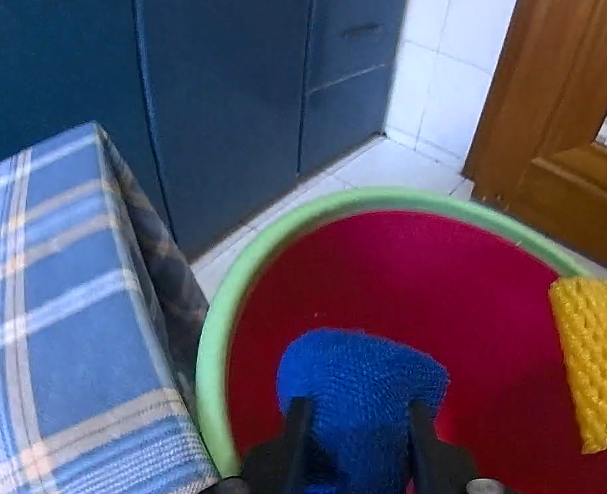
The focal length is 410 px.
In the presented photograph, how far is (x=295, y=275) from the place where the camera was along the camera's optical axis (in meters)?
0.22

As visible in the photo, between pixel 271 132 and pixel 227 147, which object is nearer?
pixel 227 147

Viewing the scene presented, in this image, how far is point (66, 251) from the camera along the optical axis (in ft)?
0.62

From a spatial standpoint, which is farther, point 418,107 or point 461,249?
point 418,107

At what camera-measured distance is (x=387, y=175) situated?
1150mm

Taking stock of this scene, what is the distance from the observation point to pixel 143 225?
36.6cm

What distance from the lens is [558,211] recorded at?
0.91m

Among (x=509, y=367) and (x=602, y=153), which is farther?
(x=602, y=153)

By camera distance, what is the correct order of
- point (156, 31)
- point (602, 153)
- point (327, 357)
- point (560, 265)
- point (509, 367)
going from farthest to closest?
point (602, 153) > point (156, 31) > point (509, 367) > point (560, 265) > point (327, 357)

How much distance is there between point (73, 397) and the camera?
0.14m

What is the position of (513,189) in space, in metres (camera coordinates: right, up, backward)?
(0.537, 0.163, -0.965)

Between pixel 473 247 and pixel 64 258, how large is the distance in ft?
0.81

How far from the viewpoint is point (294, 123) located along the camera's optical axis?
3.026 feet

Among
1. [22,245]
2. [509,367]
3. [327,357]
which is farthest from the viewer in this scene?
[509,367]

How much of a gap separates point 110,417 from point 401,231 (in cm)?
19.5

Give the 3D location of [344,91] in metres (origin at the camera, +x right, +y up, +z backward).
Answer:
(0.093, 0.399, -0.998)

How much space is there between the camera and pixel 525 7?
0.71 m

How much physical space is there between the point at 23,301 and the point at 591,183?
1066 mm

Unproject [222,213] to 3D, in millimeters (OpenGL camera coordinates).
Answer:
(-178, 75, -893)

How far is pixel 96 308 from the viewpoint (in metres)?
0.17

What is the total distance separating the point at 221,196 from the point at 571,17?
0.84 metres

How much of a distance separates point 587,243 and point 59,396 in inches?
44.77

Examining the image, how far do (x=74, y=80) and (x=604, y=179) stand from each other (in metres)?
1.07
